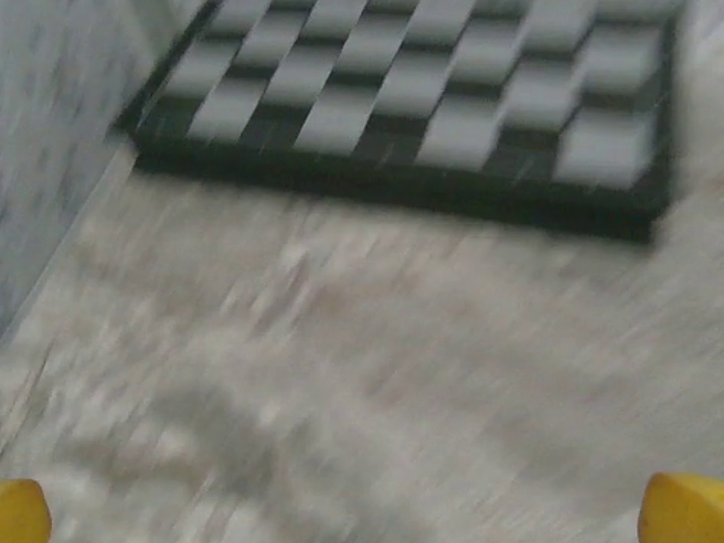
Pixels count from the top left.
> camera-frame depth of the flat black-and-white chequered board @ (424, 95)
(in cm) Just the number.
38.6
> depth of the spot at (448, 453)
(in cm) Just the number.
29.0
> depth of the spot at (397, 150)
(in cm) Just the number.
36.0
